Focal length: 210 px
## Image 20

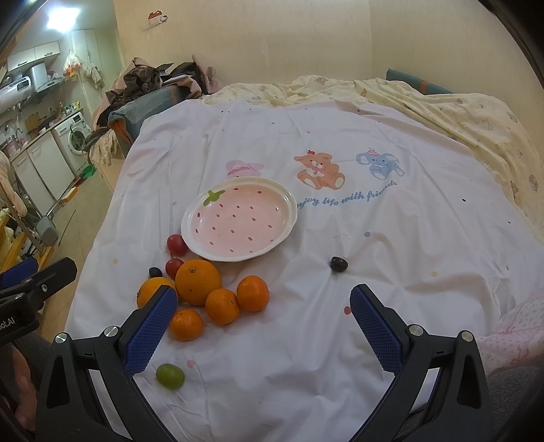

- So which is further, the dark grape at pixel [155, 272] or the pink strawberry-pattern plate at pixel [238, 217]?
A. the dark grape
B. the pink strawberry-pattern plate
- B
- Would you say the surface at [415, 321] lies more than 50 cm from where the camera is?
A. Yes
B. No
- B
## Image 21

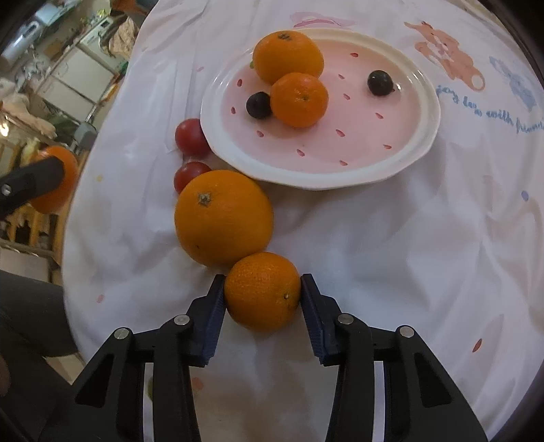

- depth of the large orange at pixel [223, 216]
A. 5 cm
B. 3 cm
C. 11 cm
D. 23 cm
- C
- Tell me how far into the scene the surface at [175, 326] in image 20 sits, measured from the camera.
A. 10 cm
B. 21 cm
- B
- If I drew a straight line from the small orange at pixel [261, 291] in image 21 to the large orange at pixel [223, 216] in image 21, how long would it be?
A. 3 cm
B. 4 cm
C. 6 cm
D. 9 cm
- B
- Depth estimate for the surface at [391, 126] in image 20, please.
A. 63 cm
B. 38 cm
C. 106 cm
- A
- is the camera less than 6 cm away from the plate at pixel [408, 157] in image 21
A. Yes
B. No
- B
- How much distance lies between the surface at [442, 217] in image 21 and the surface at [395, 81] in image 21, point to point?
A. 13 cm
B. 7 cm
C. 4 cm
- A
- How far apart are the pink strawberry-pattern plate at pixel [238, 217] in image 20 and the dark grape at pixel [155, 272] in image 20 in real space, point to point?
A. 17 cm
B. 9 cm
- A
